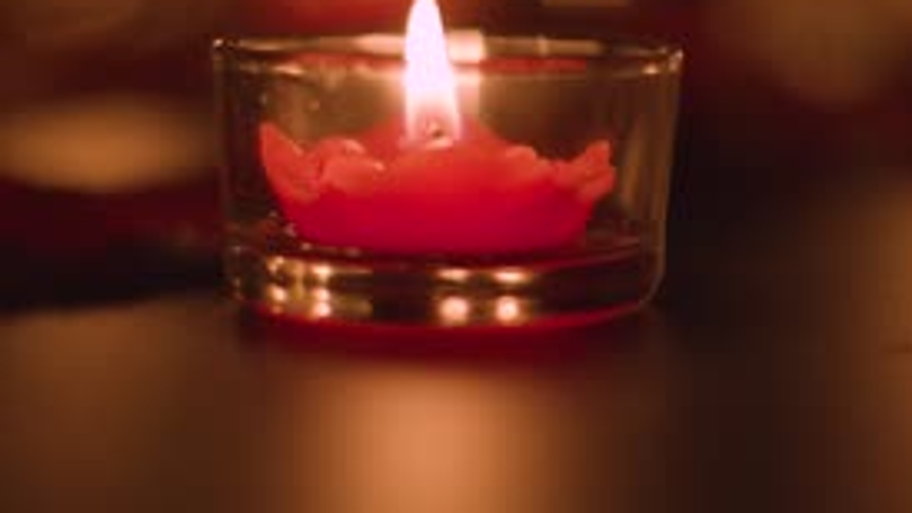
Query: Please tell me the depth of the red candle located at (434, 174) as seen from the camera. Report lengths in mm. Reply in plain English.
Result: From where the picture was taken, the red candle located at (434, 174) is about 460 millimetres away.
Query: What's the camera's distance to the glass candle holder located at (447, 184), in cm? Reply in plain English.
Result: The estimated depth of the glass candle holder located at (447, 184) from the camera is 46.0 centimetres.
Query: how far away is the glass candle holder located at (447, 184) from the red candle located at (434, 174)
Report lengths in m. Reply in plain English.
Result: A straight line from the red candle located at (434, 174) to the glass candle holder located at (447, 184) would be 0.002 metres long.
